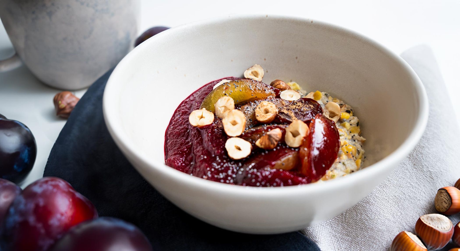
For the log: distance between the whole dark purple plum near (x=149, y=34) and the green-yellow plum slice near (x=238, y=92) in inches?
approx. 4.3 inches
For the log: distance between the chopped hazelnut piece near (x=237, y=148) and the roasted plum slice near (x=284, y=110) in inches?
approx. 1.3 inches
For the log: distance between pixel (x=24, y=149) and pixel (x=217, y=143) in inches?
approx. 4.0 inches
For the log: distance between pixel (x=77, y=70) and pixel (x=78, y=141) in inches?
approx. 2.7 inches
